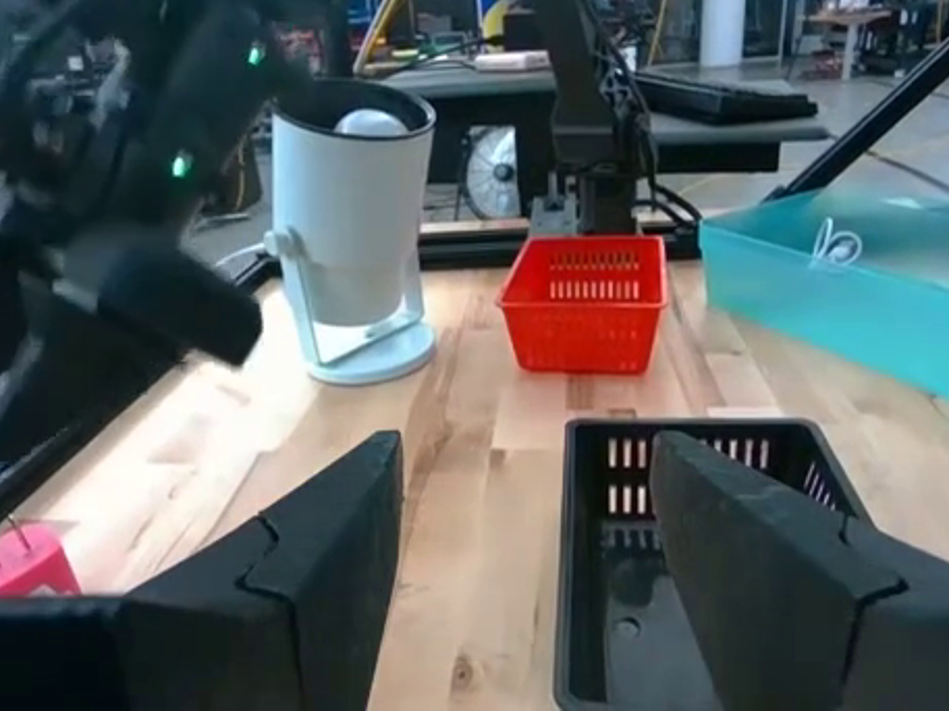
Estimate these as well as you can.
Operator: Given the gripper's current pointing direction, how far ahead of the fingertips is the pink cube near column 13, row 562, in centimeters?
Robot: 14.1 cm
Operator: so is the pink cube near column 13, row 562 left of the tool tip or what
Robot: Yes
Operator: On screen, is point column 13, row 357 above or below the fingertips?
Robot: Above
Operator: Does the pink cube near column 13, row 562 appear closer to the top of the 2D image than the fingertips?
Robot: No
